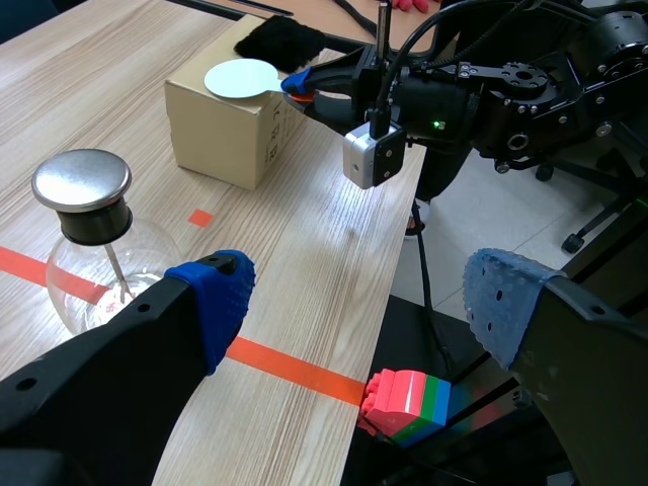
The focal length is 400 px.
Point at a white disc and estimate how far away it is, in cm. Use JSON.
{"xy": [237, 78], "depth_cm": 39.0}
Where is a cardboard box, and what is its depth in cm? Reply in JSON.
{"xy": [226, 139], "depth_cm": 39.7}
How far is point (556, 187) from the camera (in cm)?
173.4
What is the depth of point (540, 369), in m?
0.10
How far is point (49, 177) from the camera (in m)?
0.22
